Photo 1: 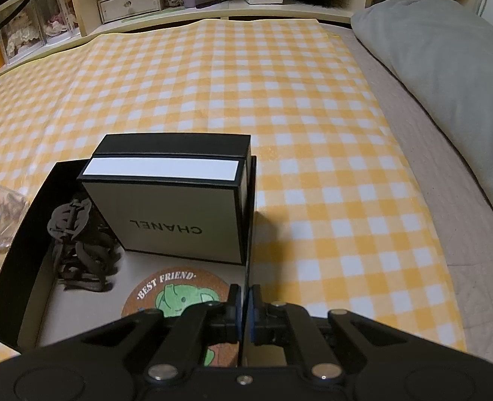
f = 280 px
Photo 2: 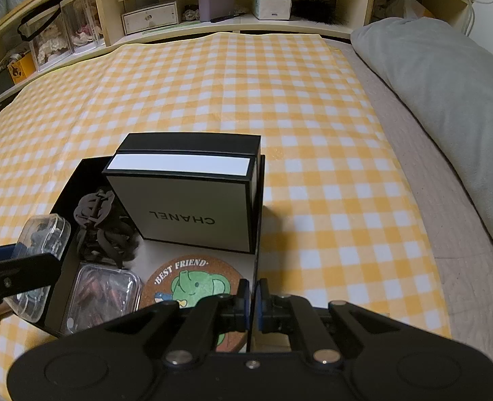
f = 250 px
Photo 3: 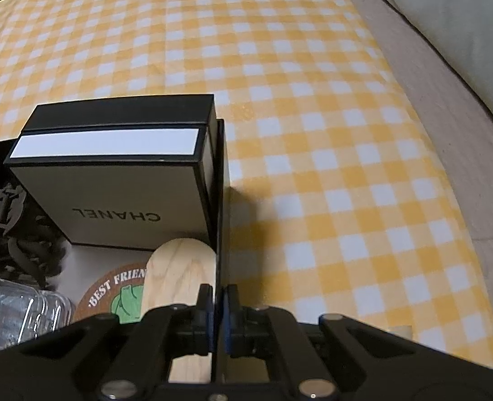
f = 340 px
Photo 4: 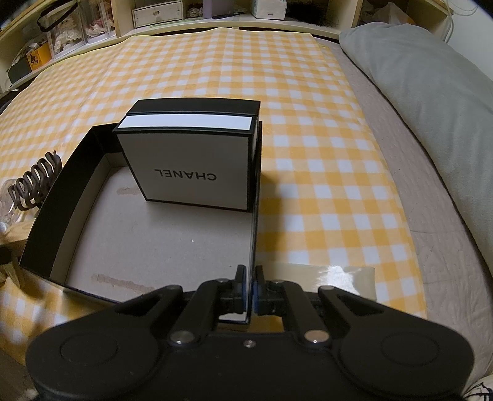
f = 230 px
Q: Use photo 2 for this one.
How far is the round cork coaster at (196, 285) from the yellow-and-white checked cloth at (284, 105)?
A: About 280 millimetres.
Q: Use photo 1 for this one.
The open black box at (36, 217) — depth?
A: About 193 millimetres.
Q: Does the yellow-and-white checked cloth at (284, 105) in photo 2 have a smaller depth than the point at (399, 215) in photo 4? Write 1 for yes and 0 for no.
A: 0
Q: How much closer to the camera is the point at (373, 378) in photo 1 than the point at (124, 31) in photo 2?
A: 522 millimetres.
